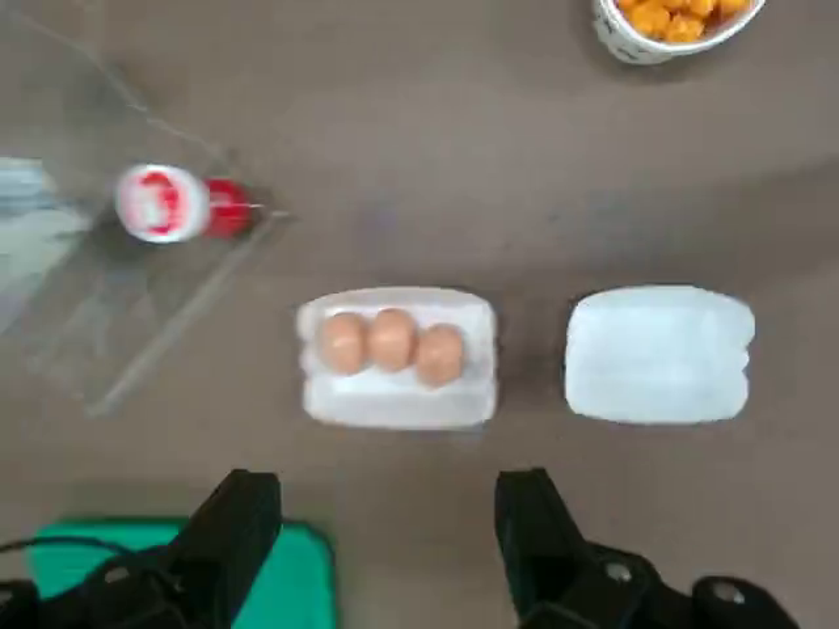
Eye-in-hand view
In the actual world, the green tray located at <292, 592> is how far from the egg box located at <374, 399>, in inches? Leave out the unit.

9.5

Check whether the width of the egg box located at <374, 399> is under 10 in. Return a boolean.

true

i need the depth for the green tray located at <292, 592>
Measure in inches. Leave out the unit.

21.1

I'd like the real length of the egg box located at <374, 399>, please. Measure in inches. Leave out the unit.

7.3

